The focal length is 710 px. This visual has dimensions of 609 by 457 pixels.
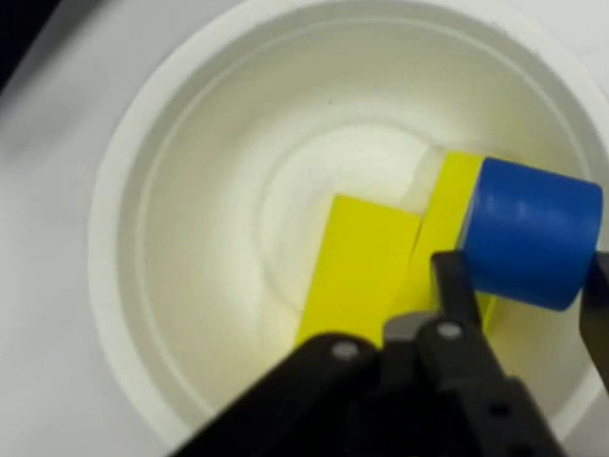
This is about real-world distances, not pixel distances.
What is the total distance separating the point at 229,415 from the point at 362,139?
15.5 centimetres

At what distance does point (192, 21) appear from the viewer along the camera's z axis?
0.789ft

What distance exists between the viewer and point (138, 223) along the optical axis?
21.5cm

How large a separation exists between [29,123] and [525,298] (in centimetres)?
16.9

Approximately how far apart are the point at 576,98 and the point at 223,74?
0.324ft

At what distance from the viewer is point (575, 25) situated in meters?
0.239

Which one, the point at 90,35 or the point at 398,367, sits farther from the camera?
the point at 90,35

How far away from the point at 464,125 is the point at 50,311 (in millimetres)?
154

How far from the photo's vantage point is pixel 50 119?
9.66 inches

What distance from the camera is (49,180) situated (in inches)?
9.79

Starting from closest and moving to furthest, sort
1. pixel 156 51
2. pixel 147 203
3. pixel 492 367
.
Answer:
pixel 492 367 < pixel 147 203 < pixel 156 51

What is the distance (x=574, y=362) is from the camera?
0.697ft

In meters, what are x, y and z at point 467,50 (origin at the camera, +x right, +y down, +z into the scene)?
(0.048, -0.053, 0.206)

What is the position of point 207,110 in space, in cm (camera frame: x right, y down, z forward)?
(-2.8, -3.4, 21.2)

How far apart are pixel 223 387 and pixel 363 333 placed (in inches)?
1.88

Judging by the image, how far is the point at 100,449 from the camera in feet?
0.871

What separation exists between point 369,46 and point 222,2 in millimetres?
54

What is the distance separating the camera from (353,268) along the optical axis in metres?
0.235

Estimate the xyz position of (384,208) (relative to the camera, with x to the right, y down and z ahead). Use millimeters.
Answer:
(27, -7, 234)

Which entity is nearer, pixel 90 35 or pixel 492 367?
pixel 492 367

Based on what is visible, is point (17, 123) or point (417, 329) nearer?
point (417, 329)

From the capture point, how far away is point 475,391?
0.099 meters

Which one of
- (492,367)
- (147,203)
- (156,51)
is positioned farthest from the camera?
(156,51)
